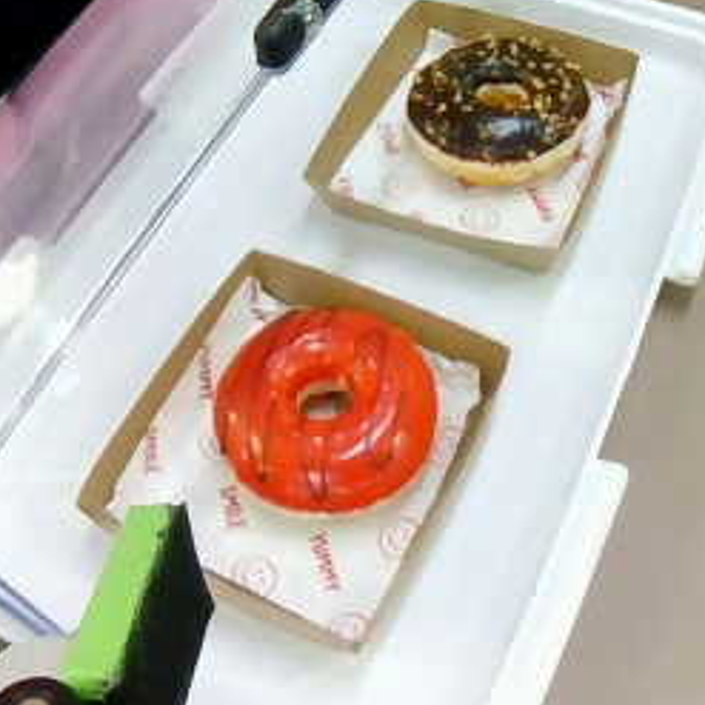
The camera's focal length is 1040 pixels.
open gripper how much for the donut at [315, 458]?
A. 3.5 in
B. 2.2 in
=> A.
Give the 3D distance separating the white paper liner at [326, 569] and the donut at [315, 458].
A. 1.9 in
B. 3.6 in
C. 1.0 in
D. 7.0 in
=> A.
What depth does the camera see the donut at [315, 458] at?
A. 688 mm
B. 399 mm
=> B.
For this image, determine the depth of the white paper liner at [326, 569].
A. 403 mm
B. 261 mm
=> A.
